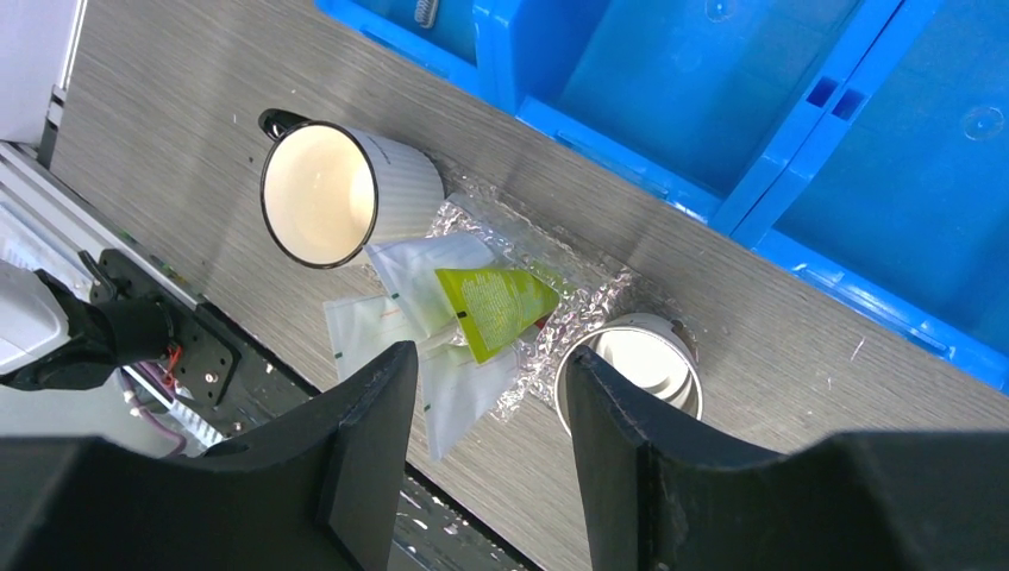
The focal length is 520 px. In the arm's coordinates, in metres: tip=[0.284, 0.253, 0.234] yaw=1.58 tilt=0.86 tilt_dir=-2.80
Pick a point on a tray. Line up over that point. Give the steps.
Tray: at (476, 213)
Where the gripper would land: (582, 307)
Offset right in the picture ≈ -0.065 m
Offset up in the picture ≈ 0.053 m
Picture right, in the arm's axes = (cos(yaw), sin(yaw)) = (cos(1.58), sin(1.58)) = (-0.009, 1.000)
Picture up, in the arm's axes = (-sin(yaw), cos(yaw)) = (-1.000, -0.009)
Move = offset right × picture right + offset up × picture up = -0.065 × (-0.009, 1.000) + 0.053 × (-1.000, -0.009) = (-0.052, -0.065) m
Target = tip + move = (0.284, 0.253) + (-0.052, -0.065) = (0.232, 0.188) m
Distance to move = √((-0.052)² + (-0.065)²) = 0.083 m
Lined up before moving (within 0.02 m)? 0.083 ≥ 0.02, so no
